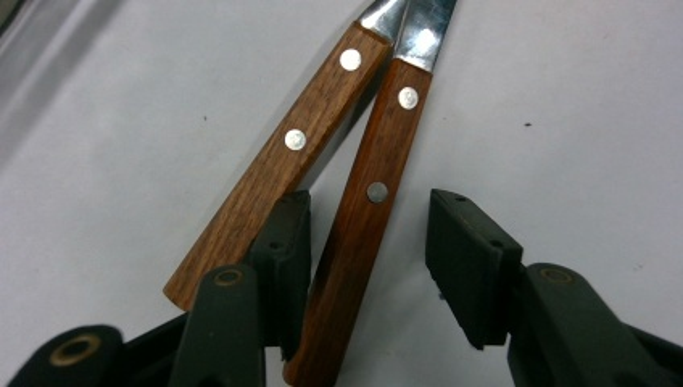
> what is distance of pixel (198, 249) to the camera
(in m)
0.100
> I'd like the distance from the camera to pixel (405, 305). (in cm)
10.8
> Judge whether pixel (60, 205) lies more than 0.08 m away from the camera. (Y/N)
Y
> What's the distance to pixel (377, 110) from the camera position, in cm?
9.6
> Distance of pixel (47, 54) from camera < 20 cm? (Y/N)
Y
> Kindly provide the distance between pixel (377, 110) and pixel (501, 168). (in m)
0.043
